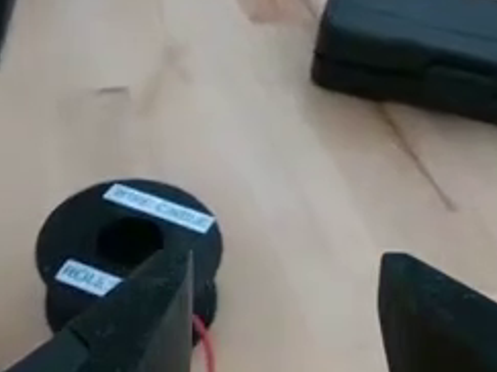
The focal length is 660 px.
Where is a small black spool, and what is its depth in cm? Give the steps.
Position in the image: (109, 227)
Edge pixels: (35, 256), (221, 251)
Size in the image = sqrt((221 - 35)^2 + (256 - 251)^2) = 186 px
Actual size: about 6.6 cm
Depth = focal length * actual size / size in the image = 660 * 6.6 / 186 = 23.4 cm
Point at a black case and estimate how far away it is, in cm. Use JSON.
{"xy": [495, 60], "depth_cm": 34.1}
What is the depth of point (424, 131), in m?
0.355
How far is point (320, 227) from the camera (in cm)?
29.9
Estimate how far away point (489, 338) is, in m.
0.075
